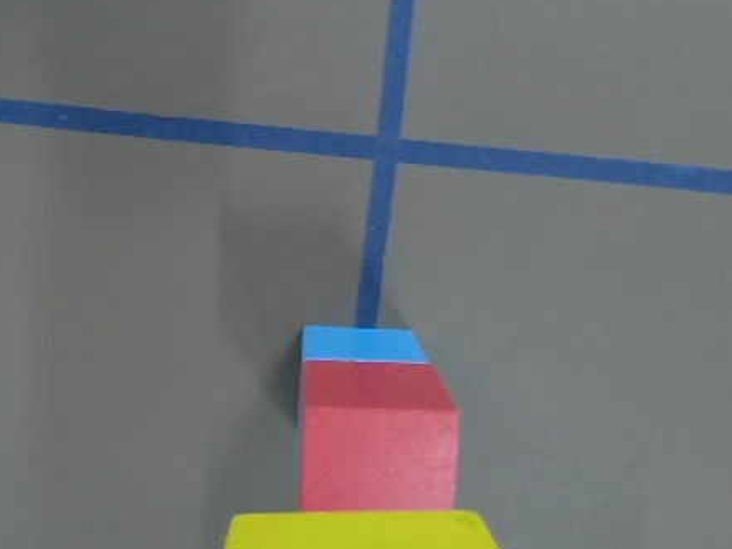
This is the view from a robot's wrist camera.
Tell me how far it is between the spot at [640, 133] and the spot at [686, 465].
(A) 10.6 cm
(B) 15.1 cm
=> B
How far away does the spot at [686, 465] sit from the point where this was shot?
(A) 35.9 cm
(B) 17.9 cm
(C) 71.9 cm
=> A
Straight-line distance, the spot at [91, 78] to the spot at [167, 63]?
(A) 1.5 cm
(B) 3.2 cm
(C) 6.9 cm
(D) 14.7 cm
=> B
